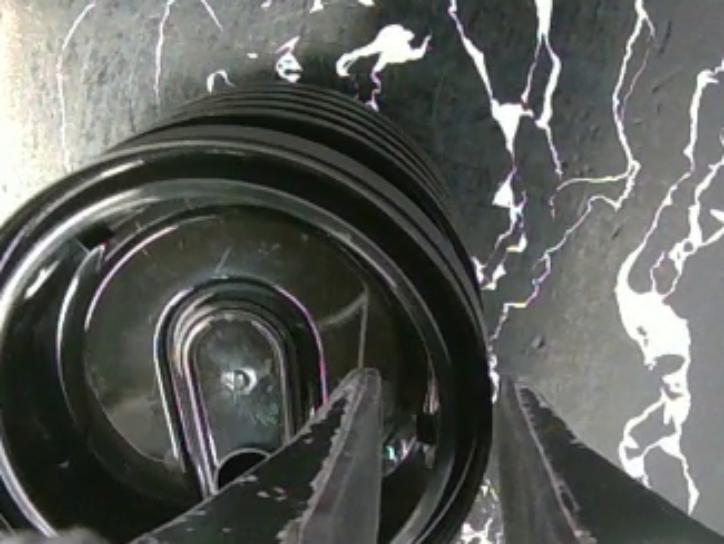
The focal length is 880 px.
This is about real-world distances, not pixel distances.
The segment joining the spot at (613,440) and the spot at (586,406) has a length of 1.4 cm.
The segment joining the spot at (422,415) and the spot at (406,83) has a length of 10.0 cm.
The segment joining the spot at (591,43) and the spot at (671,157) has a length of 3.7 cm.
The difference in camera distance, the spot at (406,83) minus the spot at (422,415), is 6.9 cm.
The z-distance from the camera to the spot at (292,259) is 15.5 cm.
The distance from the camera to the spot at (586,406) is 24.3 cm.
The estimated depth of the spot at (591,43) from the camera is 21.7 cm.
